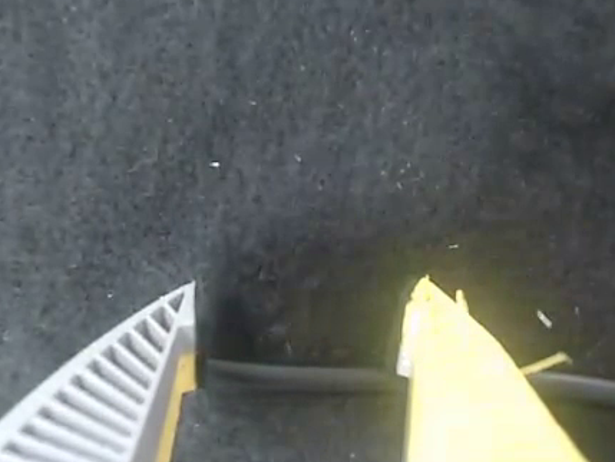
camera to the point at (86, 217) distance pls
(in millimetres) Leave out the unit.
127

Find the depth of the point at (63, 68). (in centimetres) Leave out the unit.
12.5

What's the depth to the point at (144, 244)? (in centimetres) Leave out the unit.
12.7

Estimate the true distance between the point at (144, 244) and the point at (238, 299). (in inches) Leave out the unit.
0.8

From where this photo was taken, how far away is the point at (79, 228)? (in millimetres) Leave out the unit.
127

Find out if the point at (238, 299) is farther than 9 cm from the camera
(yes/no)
Yes

